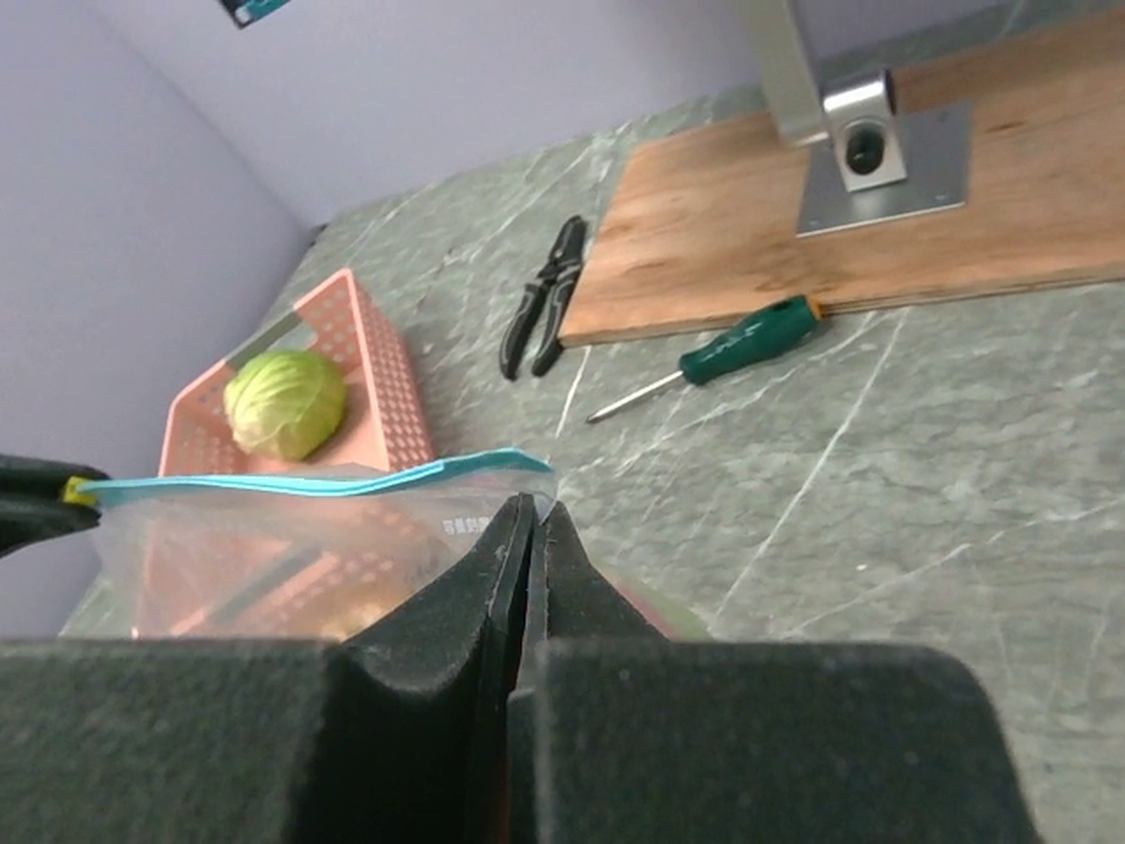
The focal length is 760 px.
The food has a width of 0.10 meters.
